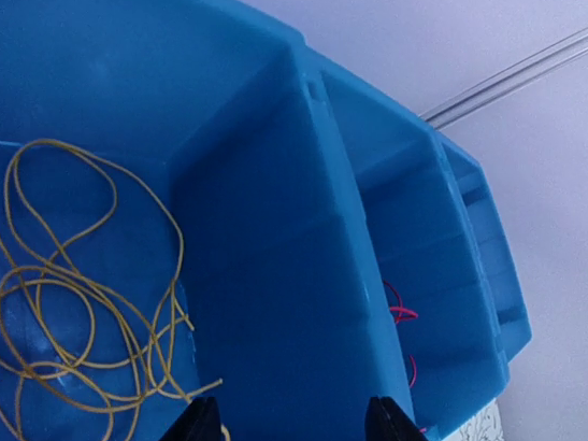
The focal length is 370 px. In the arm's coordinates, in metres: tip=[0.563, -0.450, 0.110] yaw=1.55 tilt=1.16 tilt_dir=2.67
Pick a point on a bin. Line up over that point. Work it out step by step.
Bin: at (263, 223)
Spot straight below the gripper: (151, 408)
Offset right in the picture ≈ 0.009 m
Offset up in the picture ≈ 0.077 m
Picture right, in the arm's axes = (cos(yaw), sin(yaw)) = (cos(1.55), sin(1.55)) = (0.021, 1.000)
Picture up, in the arm's axes = (-sin(yaw), cos(yaw)) = (-1.000, 0.021)
Move = offset right × picture right + offset up × picture up = 0.009 × (0.021, 1.000) + 0.077 × (-1.000, 0.021) = (-0.077, 0.011) m
Target = tip + move = (0.563, -0.450) + (-0.077, 0.011) = (0.486, -0.439) m
Distance to move = √((-0.077)² + 0.011²) = 0.078 m
Already lined up (within 0.02 m)? 0.078 ≥ 0.02, so no
